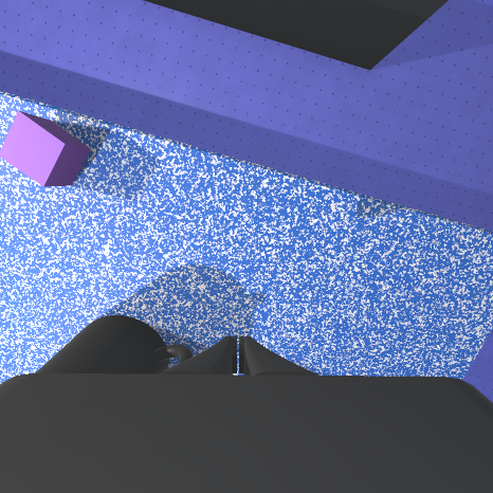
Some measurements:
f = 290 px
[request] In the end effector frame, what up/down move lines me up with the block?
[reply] 93 millimeters up
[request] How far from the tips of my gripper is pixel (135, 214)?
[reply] 136 millimeters
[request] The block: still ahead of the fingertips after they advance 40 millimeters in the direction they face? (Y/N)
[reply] Y
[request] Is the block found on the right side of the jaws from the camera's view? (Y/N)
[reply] N
